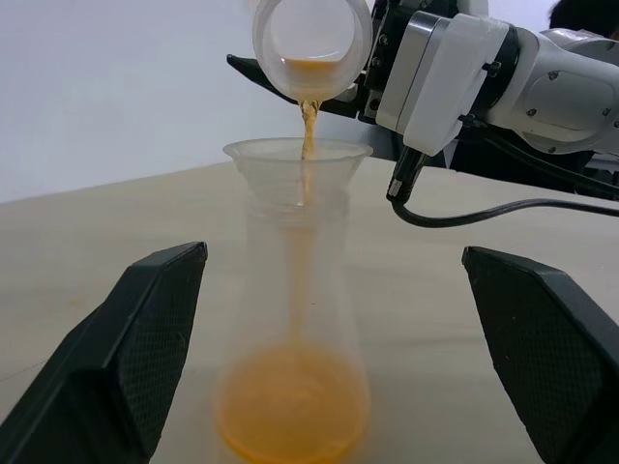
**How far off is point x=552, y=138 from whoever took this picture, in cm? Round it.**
roughly 20 cm

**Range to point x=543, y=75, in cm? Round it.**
roughly 17 cm

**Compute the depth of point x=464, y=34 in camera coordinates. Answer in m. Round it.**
roughly 0.13 m

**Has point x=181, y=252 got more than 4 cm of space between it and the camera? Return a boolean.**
true

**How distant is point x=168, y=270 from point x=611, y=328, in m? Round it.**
roughly 0.08 m

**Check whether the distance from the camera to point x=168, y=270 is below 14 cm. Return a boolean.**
true

